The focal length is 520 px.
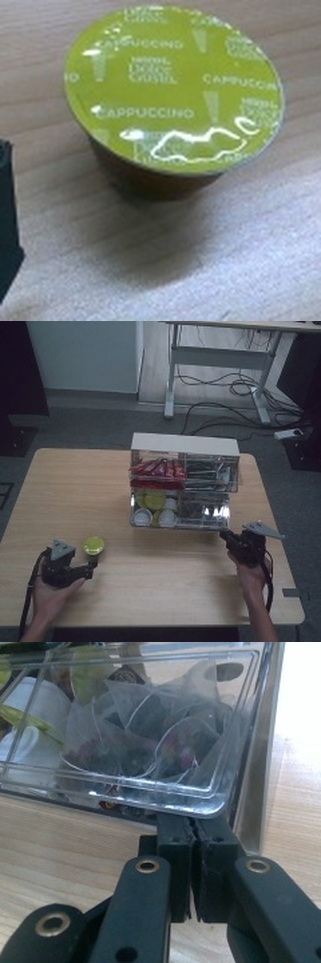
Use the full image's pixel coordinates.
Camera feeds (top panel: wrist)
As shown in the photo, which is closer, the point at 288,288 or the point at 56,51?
the point at 288,288

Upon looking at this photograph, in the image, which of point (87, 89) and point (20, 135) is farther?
point (20, 135)

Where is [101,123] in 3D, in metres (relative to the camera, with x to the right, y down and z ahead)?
(-0.013, -0.008, 0.116)

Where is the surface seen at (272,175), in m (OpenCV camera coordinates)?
(0.034, 0.005, 0.159)

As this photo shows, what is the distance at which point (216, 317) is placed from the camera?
5.16 inches

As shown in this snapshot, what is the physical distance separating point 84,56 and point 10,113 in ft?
0.141

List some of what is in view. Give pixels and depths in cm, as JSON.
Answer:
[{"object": "green-lidded capsule", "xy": [173, 101], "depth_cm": 12.2}]

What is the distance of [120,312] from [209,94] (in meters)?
0.058

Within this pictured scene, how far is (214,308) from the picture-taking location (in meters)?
0.132

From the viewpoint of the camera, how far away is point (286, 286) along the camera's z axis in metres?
0.139

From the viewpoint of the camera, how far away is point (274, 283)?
139 mm

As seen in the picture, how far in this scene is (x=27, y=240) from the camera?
0.135 metres

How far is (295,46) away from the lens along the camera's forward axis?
19.5 centimetres

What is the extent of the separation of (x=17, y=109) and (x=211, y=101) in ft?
0.216

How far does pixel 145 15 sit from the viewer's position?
13.7cm

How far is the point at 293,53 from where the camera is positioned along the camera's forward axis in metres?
0.192

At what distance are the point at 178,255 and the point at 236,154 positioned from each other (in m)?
0.037
